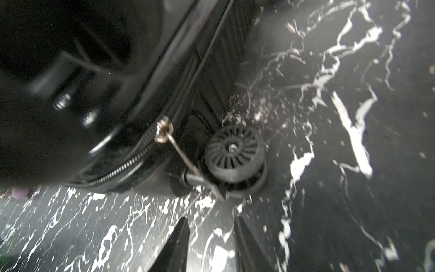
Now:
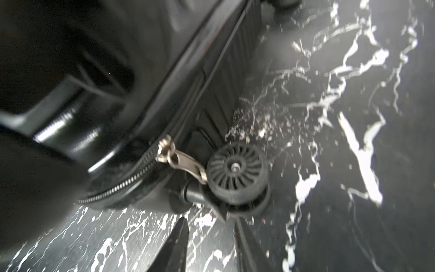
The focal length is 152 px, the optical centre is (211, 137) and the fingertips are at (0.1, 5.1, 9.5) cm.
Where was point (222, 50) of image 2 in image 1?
[214, 32]
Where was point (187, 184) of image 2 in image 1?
[186, 167]
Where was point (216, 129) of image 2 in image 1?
[212, 113]
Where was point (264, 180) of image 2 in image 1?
[260, 158]
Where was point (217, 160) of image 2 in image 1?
[215, 143]
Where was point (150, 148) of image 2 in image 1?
[148, 129]
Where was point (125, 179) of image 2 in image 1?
[126, 161]
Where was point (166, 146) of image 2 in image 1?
[164, 127]
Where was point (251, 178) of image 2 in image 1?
[248, 157]
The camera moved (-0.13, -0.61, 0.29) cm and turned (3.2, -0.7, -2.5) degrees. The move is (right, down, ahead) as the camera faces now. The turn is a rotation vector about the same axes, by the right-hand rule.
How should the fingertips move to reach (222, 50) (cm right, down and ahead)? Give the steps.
In image 1: (214, 32)
Lens distortion: small
Without the rotation = (214, 32) rotated by (-3.2, 0.7, 2.5) degrees = (220, 44)
Shift in y = 44 - 50 = -6 px, too small to triangulate
Estimated depth ≈ 14.3 cm
Right of the camera ≈ 1.0 cm
Down from the camera ≈ -7.6 cm
Offset = (right, down, depth) - fingertips = (1.0, -7.6, 14.3) - (0.1, 5.1, 9.5) = (0.9, -12.7, 4.8) cm
Between the fingers? no
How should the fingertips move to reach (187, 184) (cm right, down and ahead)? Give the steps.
In image 1: (186, 167)
Lens distortion: small
Without the rotation = (186, 167) rotated by (-3.2, 0.7, 2.5) degrees = (186, 175)
Shift in y = 175 - 184 = -9 px, too small to triangulate
Estimated depth ≈ 13.3 cm
Right of the camera ≈ -2.1 cm
Down from the camera ≈ 3.8 cm
Offset = (right, down, depth) - fingertips = (-2.1, 3.8, 13.3) - (0.1, 5.1, 9.5) = (-2.2, -1.3, 3.8) cm
Between the fingers? no
